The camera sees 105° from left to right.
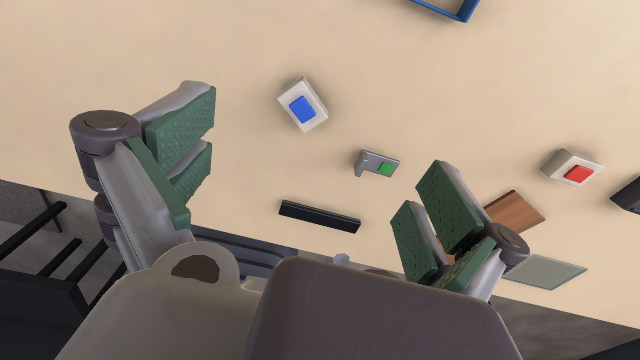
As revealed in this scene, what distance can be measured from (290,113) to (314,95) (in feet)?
0.108

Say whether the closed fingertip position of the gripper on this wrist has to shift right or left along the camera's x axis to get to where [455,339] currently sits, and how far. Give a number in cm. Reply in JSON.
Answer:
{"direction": "right", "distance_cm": 1.6}

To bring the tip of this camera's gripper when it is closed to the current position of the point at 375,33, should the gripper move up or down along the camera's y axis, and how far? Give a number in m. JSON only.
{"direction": "up", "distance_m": 0.136}

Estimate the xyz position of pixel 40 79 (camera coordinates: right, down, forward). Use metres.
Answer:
(-0.320, -0.115, 0.285)

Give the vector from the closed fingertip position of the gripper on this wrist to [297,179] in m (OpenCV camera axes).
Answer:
(-0.031, 0.007, 0.222)

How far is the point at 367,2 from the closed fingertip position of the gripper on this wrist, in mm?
187

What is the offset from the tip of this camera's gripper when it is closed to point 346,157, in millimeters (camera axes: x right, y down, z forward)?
(36, -22, 196)

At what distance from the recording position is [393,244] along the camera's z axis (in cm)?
43.7

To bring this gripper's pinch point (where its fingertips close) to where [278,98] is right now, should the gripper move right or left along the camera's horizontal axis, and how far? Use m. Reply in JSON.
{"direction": "left", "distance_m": 0.043}

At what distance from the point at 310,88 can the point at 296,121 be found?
39 millimetres

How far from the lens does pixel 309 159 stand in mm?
336

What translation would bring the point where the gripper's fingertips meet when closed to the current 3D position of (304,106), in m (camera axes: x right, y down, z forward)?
(-0.015, -0.071, 0.130)

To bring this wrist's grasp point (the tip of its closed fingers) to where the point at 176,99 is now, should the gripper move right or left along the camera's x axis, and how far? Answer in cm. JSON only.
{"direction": "left", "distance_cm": 5.2}

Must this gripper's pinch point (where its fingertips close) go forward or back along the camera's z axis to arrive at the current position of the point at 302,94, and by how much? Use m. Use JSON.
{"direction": "forward", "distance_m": 0.128}

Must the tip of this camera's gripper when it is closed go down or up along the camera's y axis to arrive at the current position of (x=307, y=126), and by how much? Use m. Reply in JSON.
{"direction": "up", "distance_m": 0.054}

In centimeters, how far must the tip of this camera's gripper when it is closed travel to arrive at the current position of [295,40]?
17.7

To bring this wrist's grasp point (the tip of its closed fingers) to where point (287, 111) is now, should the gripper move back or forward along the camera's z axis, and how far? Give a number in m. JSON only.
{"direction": "forward", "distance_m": 0.140}

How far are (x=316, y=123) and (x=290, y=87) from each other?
1.87 inches

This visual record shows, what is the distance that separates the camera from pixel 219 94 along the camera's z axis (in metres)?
0.287

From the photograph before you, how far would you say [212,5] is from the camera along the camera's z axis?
23.6cm
